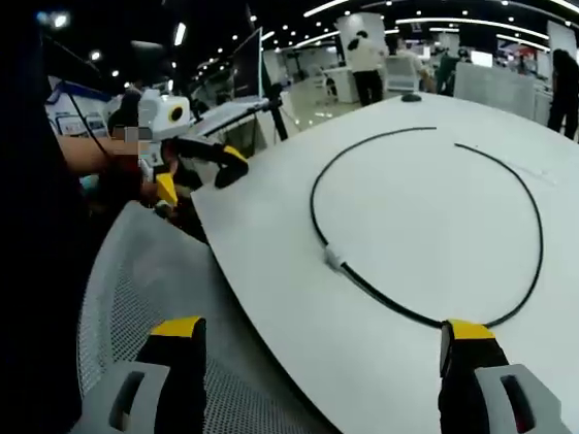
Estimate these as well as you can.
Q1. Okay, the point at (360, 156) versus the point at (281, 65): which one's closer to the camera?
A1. the point at (360, 156)

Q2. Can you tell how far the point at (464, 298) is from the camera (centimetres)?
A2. 16.7 cm

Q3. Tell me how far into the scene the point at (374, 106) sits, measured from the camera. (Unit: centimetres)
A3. 77.7 cm

